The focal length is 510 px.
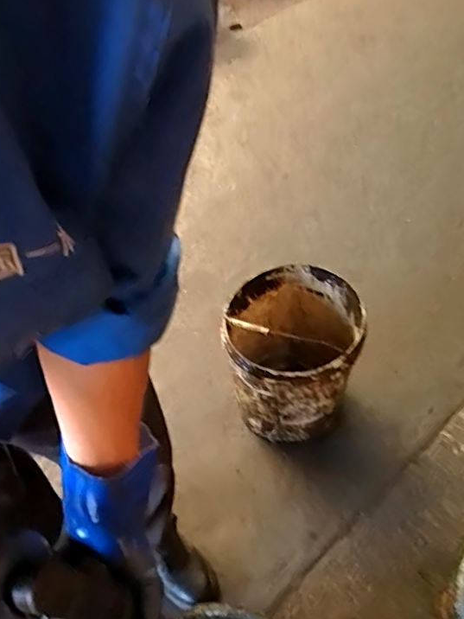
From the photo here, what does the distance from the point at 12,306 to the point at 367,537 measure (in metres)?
1.148

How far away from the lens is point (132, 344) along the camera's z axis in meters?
0.382

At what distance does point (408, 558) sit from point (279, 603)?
318mm

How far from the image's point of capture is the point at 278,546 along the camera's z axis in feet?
3.788

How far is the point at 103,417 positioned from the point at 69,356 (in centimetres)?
7.6

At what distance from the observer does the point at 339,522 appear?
46.93 inches

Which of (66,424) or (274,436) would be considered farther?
(274,436)

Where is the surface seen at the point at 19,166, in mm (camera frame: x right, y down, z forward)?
(-86, -57, 217)

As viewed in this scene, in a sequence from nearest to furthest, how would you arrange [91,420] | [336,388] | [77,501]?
[91,420] → [77,501] → [336,388]

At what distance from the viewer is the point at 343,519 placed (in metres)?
1.197

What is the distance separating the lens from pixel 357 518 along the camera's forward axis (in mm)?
1196

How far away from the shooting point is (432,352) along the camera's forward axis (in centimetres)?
152.5

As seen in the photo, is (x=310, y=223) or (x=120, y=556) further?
(x=310, y=223)

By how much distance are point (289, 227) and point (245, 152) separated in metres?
0.408

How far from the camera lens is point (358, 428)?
1.347 m

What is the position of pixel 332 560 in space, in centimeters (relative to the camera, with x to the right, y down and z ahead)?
(23.2, 58.2, 113.3)

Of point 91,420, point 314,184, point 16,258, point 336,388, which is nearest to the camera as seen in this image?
point 16,258

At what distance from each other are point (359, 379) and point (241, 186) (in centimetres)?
87.1

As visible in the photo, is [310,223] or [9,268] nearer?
[9,268]

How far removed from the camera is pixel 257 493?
4.111ft

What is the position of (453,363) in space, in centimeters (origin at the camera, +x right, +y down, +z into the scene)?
(64.6, 16.3, 148.6)

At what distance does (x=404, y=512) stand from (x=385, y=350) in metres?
0.521

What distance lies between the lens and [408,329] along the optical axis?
5.257 feet
